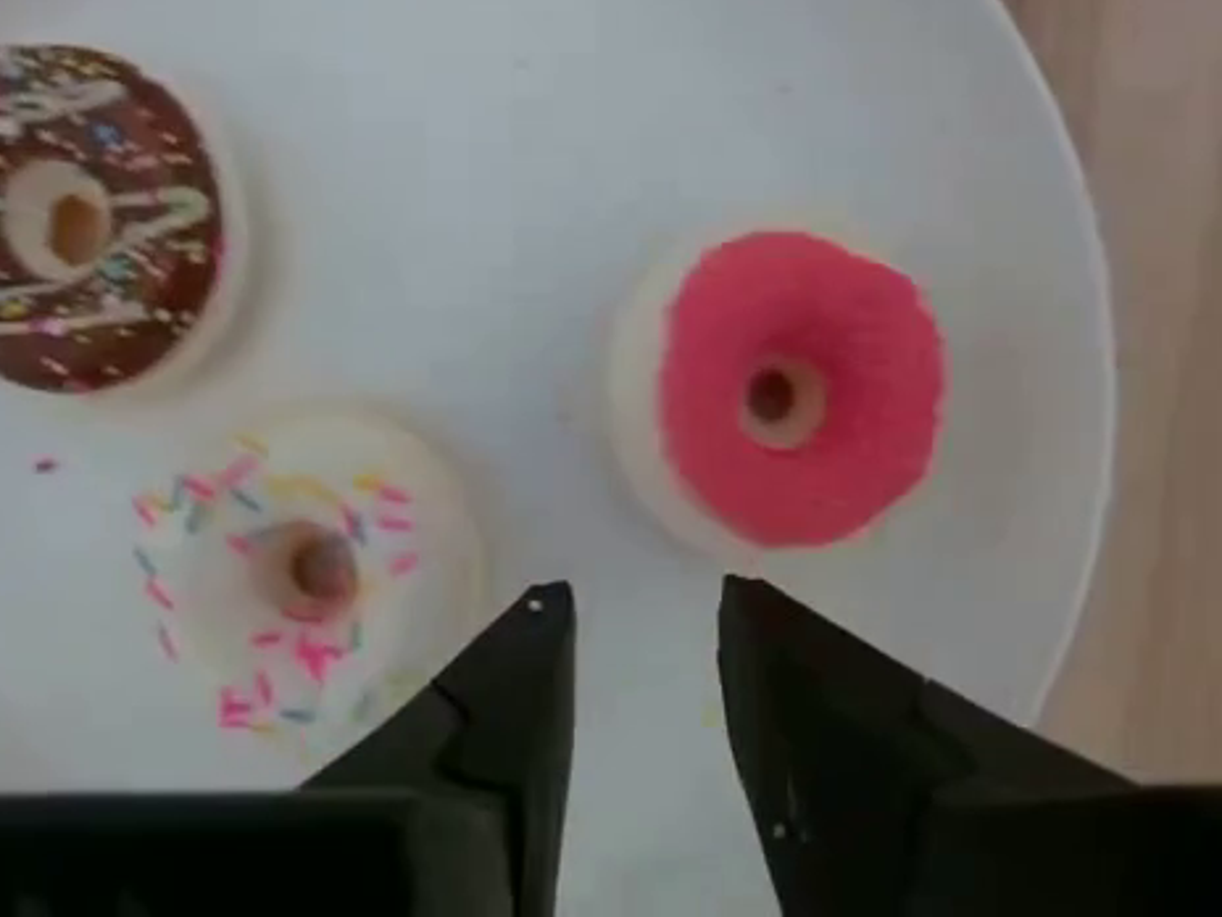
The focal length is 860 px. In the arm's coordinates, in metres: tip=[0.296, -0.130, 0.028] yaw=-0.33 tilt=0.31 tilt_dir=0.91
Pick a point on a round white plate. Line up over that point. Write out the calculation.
Round white plate: pixel (499, 127)
Going straight down, the gripper lands at: (612, 568)
Offset right in the picture ~ -0.016 m
Offset up in the picture ~ 0.066 m
Picture right, in the arm's axes = (cos(yaw), sin(yaw)) = (cos(-0.33), sin(-0.33)) = (0.946, -0.324)
Picture up, in the arm's axes = (-sin(yaw), cos(yaw)) = (0.324, 0.946)
Move = offset right * picture right + offset up * picture up = -0.016 * (0.946, -0.324) + 0.066 * (0.324, 0.946) = (0.006, 0.068) m
Goal = tip + move = (0.296, -0.130) + (0.006, 0.068) = (0.302, -0.062) m
Length of the move = sqrt(0.006**2 + 0.068**2) = 0.068 m
Already lined up (within 0.02 m)? 0.068 >= 0.02, so no
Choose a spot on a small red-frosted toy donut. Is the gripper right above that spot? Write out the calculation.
Small red-frosted toy donut: pixel (796, 386)
Going straight down, the gripper lands at: (612, 568)
Offset right in the picture ~ 0.024 m
Offset up in the picture ~ 0.027 m
Picture right, in the arm's axes = (cos(yaw), sin(yaw)) = (cos(-0.33), sin(-0.33)) = (0.946, -0.324)
Picture up, in the arm's axes = (-sin(yaw), cos(yaw)) = (0.324, 0.946)
Move = offset right * picture right + offset up * picture up = 0.024 * (0.946, -0.324) + 0.027 * (0.324, 0.946) = (0.031, 0.018) m
Goal = tip + move = (0.296, -0.130) + (0.031, 0.018) = (0.327, -0.112) m
Length of the move = sqrt(0.031**2 + 0.018**2) = 0.036 m
Lined up (within 0.02 m)? 0.036 >= 0.02, so no
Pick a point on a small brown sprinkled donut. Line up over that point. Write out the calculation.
Small brown sprinkled donut: pixel (67, 217)
Going straight down, the gripper lands at: (612, 568)
Offset right in the picture ~ -0.076 m
Offset up in the picture ~ 0.051 m
Picture right, in the arm's axes = (cos(yaw), sin(yaw)) = (cos(-0.33), sin(-0.33)) = (0.946, -0.324)
Picture up, in the arm's axes = (-sin(yaw), cos(yaw)) = (0.324, 0.946)
Move = offset right * picture right + offset up * picture up = -0.076 * (0.946, -0.324) + 0.051 * (0.324, 0.946) = (-0.055, 0.073) m
Goal = tip + move = (0.296, -0.130) + (-0.055, 0.073) = (0.241, -0.057) m
Length of the move = sqrt((-0.055)**2 + 0.073**2) = 0.091 m
Already lined up (within 0.02 m)? 0.091 >= 0.02, so no
